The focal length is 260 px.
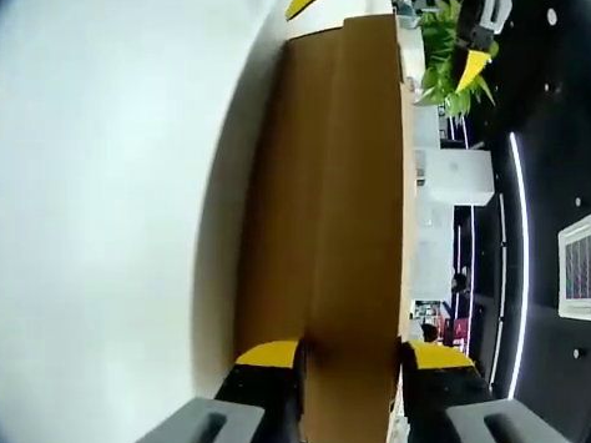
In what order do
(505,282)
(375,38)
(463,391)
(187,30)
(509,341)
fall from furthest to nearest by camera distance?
(505,282), (509,341), (375,38), (187,30), (463,391)

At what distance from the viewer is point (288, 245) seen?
0.132 m

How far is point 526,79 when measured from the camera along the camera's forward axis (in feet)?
7.360

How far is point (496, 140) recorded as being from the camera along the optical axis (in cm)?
351.8

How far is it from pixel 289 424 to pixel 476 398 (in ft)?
0.201

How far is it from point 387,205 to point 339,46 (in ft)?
0.353

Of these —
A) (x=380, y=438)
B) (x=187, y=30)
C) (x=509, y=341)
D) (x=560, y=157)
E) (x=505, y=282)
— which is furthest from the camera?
(x=505, y=282)

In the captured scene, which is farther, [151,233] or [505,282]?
[505,282]

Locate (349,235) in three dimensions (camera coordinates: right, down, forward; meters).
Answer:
(0.023, 0.006, 0.110)

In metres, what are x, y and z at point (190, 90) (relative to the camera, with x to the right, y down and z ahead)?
(-0.057, -0.066, 0.117)

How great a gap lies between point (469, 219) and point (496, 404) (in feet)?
18.248

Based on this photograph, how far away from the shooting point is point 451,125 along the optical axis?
4237mm

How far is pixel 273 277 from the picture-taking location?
0.133m

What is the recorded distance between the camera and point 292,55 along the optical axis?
0.601 ft

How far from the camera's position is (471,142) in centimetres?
403.4

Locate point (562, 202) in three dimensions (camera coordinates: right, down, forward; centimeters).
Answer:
(314.3, -25.3, 190.5)

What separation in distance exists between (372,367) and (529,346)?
4.378 metres

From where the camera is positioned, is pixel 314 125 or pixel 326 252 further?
pixel 314 125

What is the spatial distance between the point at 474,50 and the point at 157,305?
0.896 feet

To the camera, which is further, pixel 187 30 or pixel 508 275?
pixel 508 275

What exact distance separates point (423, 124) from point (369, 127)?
1815 millimetres

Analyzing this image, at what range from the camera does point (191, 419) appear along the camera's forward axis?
0.187ft

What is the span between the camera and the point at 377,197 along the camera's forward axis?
0.108m
